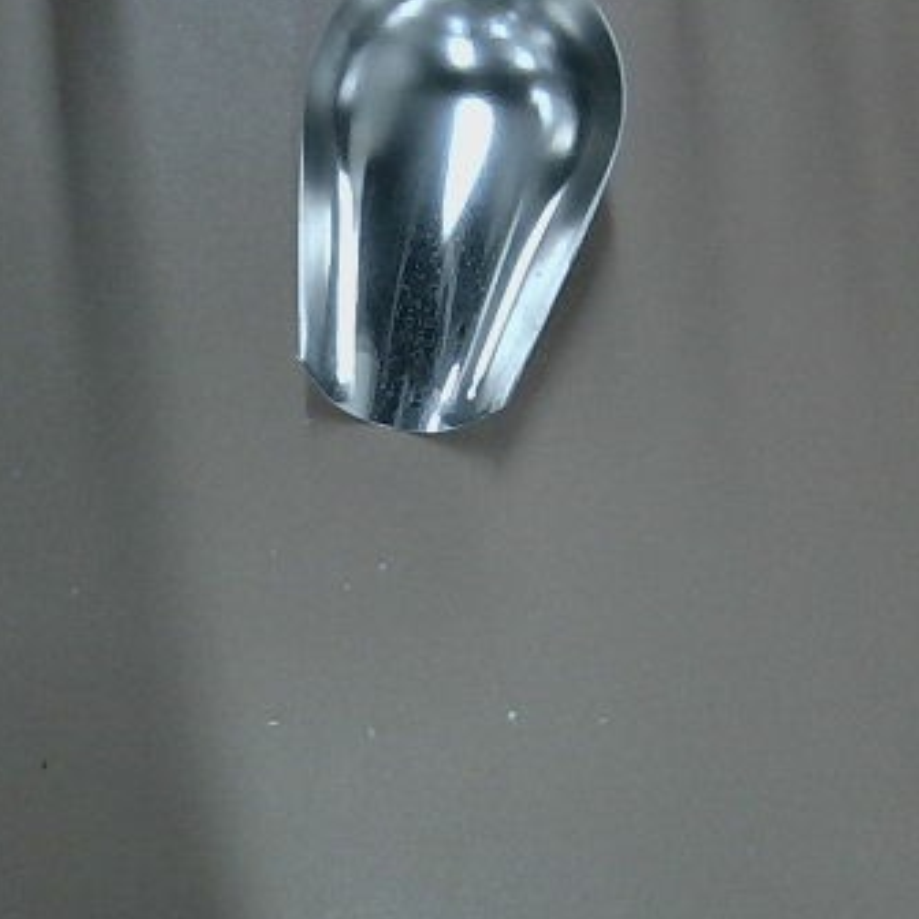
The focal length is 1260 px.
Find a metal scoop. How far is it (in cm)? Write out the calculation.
Pixel: (460, 135)
Edges: (305, 136), (617, 144)
Span in the image = √((617 - 305)² + (144 - 136)²) = 312 px
Physical span ≈ 9.5 cm
Distance = focal length × physical span / span in the image = 1260 × 9.5 / 312 = 38.4 cm
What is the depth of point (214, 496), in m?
0.421
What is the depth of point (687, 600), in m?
0.418
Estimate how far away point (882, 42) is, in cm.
42.2
